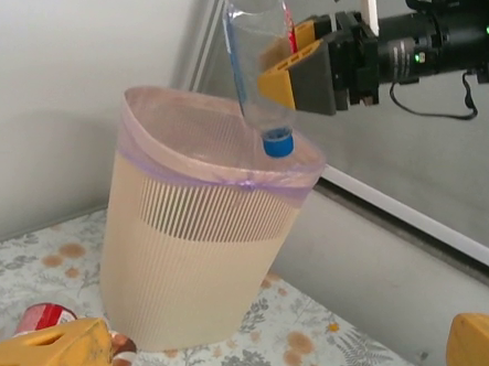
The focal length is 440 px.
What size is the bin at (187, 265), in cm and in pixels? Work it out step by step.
Actual span ~ 37.2 cm
Edge pixels: (189, 346), (229, 100)
Span in pixels = sqrt((229 - 189)**2 + (346 - 100)**2) = 249 px
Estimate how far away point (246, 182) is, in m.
0.48
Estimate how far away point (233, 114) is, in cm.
69.7
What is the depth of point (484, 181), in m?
0.75
